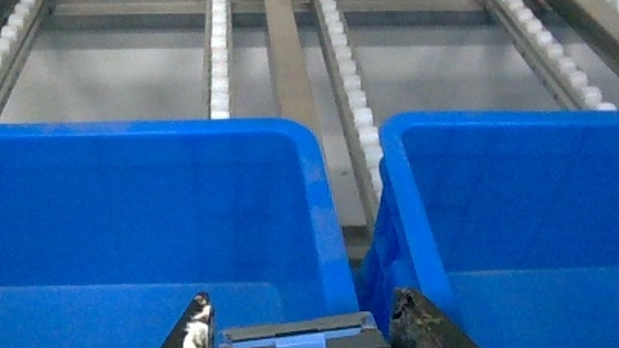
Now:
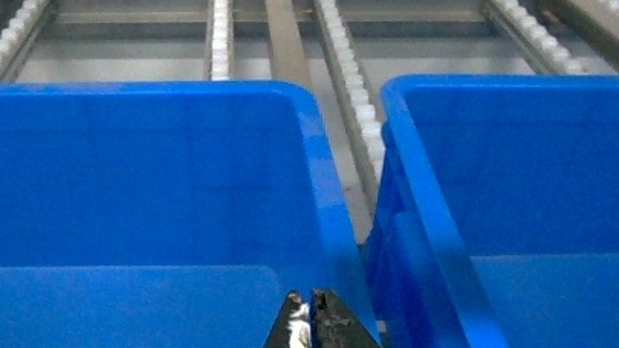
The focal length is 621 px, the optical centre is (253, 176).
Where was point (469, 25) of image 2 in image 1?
[466, 14]
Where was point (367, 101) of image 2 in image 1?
[365, 104]
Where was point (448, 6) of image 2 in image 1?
out of view
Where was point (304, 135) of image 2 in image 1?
[306, 179]
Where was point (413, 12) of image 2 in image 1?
[410, 2]
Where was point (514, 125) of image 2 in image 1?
[506, 158]
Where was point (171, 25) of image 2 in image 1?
[169, 16]
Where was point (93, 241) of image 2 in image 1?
[104, 263]
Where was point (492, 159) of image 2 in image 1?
[485, 187]
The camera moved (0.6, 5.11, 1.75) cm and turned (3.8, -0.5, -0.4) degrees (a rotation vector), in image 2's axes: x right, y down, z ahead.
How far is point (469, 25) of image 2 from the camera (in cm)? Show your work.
Same point in image 1: (466, 14)
Lens distortion: small
Without the rotation = (466, 14) rotated by (-3.8, 0.5, 0.4) degrees = (470, 58)
Parallax in y = 58 - 25 = 33 px
Pixels from centre = 58 - 176 = -118 px
Depth = (focal length * move down - pixels from centre * move ahead) / parallax = (621 * 5.11 - (-118) * 1.75) / 33 = (3173.31 - (-206.5)) / 33 = 3379.81 / 33 = 102.4 cm
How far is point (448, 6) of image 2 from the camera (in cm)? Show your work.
Same point in image 1: out of view, so can't triangulate
Depth by eye ≈ 103.5 cm
